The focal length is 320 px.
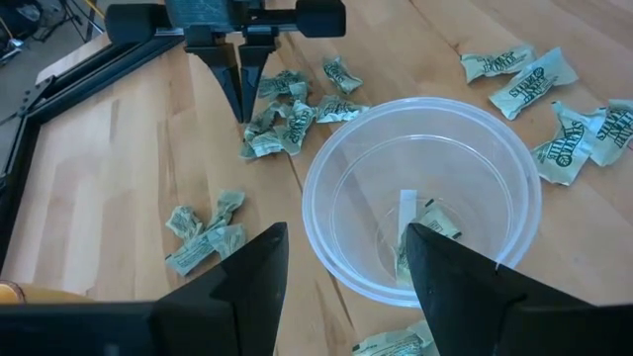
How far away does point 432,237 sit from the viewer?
0.092 meters

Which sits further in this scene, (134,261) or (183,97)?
(183,97)

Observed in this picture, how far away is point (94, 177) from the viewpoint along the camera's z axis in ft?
1.261

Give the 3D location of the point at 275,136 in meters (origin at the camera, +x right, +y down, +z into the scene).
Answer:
(-0.041, -0.041, 0.301)

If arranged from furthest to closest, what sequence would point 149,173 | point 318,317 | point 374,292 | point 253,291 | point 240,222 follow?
point 149,173
point 240,222
point 318,317
point 374,292
point 253,291

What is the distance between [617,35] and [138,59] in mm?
550

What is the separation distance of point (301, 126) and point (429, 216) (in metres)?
0.141

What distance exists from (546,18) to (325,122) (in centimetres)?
20.8

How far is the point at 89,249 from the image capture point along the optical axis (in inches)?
12.91

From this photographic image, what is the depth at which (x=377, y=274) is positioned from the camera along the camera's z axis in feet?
0.714

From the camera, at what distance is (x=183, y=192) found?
1.052 ft

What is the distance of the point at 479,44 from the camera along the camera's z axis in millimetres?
282

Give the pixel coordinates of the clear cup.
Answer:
(425,199)

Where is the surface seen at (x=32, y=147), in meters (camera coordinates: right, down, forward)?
(-0.422, -0.049, 0.465)

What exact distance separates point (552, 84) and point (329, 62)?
0.193 metres

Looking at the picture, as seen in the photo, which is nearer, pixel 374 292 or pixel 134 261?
pixel 374 292

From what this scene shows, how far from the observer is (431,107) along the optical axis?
0.166m

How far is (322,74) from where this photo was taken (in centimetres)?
33.2
